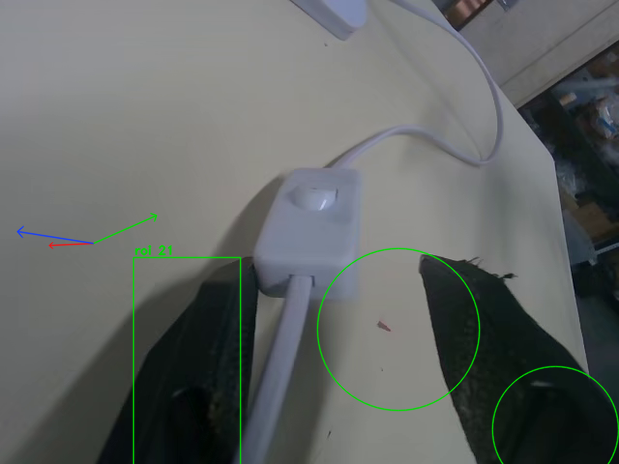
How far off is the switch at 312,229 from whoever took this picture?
Around 100 mm.

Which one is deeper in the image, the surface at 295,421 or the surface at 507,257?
The surface at 507,257.

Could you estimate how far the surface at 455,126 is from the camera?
Around 329 mm.

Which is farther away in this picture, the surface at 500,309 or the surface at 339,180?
The surface at 339,180.

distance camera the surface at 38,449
Around 72 mm.

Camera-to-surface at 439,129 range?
Around 300 mm.

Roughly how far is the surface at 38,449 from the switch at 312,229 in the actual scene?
Around 73 mm.

